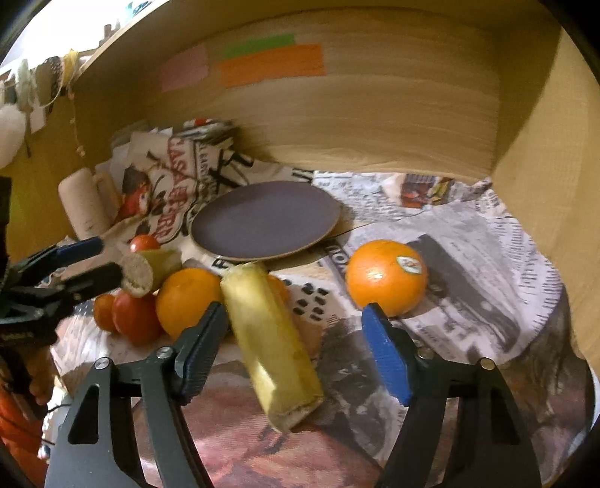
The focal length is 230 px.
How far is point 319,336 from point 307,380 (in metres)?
0.058

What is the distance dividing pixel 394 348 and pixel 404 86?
0.385m

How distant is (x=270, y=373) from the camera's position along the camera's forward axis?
0.113 meters

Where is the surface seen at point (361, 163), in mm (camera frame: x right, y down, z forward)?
(122, -154, 386)

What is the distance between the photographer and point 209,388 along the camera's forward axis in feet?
0.435

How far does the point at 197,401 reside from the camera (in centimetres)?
12.3

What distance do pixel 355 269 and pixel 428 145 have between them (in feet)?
0.996

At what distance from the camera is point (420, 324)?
0.161 m

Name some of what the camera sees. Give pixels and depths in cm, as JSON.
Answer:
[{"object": "dark round plate", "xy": [266, 222], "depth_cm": 30.1}, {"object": "stickered orange", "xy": [386, 276], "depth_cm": 15.2}, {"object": "tomato", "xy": [135, 315], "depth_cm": 14.7}]

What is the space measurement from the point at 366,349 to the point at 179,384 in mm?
131

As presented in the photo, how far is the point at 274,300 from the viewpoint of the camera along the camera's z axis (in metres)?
0.144

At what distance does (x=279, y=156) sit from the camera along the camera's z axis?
0.430 metres

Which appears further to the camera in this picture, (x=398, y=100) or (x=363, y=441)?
(x=398, y=100)

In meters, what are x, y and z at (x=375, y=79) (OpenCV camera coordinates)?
(0.133, -0.275, 0.284)

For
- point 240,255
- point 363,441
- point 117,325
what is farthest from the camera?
point 240,255

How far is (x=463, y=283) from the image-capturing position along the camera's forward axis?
190 millimetres

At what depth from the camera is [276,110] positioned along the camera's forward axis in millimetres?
374

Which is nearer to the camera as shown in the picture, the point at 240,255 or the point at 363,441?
the point at 363,441
